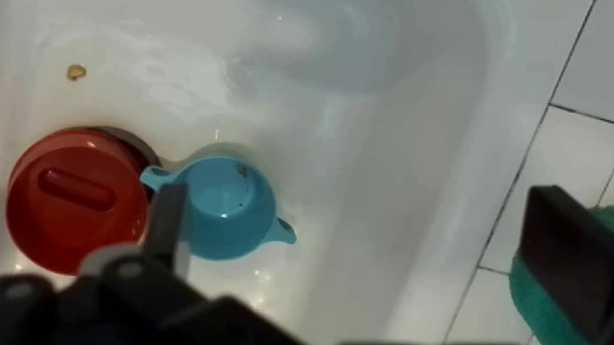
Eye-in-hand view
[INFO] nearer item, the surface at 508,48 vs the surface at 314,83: the surface at 508,48
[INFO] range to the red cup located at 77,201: 57 cm
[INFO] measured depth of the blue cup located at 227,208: 59 cm
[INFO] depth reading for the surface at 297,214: 60 cm
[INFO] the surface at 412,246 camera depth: 44 cm
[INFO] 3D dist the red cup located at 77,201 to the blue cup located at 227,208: 14 cm
